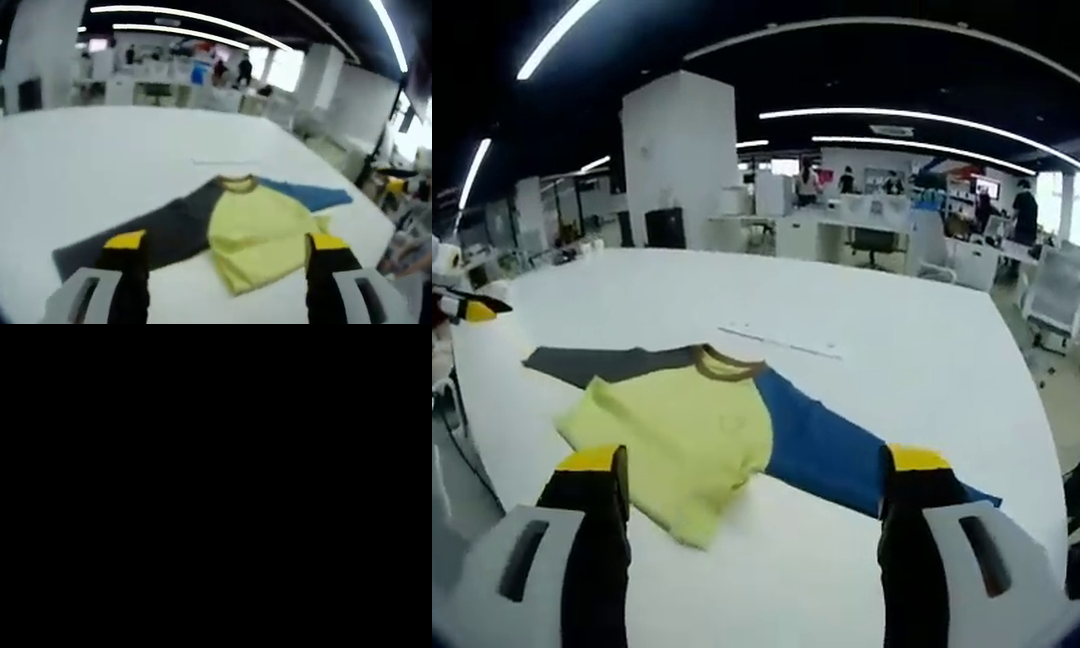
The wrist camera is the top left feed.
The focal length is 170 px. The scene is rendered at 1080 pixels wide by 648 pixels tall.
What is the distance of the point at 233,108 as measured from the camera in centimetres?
255.0

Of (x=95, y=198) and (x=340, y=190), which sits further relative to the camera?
(x=340, y=190)

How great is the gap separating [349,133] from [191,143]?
186.95 inches

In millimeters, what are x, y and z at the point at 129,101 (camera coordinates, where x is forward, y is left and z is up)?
(1995, 1136, 777)

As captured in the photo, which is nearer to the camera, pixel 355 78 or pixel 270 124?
pixel 270 124

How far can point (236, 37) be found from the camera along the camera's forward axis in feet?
17.390

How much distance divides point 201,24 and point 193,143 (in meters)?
6.259

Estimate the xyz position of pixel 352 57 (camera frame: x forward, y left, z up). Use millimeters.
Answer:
(2904, -3576, 2785)

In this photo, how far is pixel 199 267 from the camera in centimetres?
27.0

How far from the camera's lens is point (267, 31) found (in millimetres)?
4094

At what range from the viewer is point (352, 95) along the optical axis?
11.056 feet

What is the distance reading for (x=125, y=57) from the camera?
473.1 cm

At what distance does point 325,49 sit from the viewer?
2.934 meters

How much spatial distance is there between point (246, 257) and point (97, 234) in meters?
0.297

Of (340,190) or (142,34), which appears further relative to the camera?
(142,34)

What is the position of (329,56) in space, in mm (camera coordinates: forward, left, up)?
(2910, -2626, 2493)

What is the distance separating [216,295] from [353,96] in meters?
5.219

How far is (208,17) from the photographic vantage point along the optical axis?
140.11 inches

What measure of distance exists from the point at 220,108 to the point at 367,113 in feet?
12.667

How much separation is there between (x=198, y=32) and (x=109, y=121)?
6.058 metres

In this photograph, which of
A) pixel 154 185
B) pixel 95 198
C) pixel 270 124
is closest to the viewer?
pixel 95 198

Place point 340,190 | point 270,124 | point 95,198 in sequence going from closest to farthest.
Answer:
point 95,198 < point 340,190 < point 270,124

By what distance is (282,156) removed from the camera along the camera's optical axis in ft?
2.511
